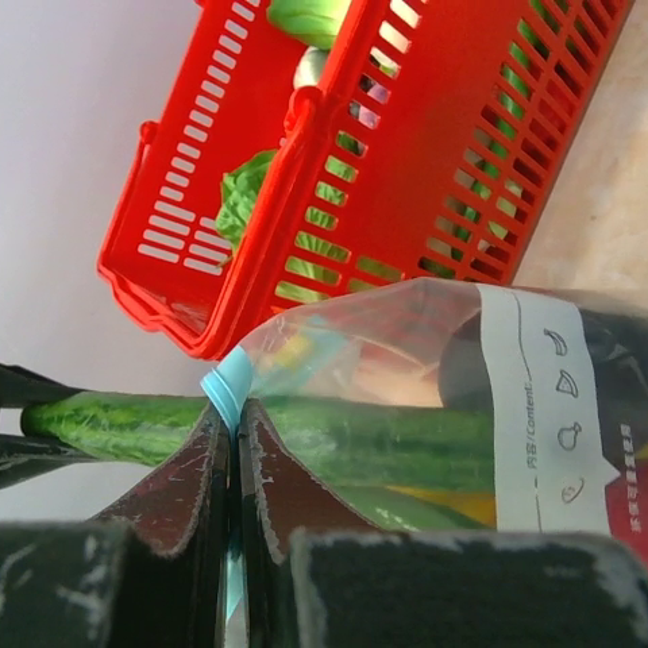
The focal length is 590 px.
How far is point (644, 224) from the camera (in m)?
0.38
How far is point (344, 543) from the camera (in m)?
0.03
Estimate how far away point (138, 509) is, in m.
0.08
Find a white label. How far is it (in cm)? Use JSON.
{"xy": [556, 473], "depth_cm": 16.8}
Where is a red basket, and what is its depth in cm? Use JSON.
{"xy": [489, 80], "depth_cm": 37.6}
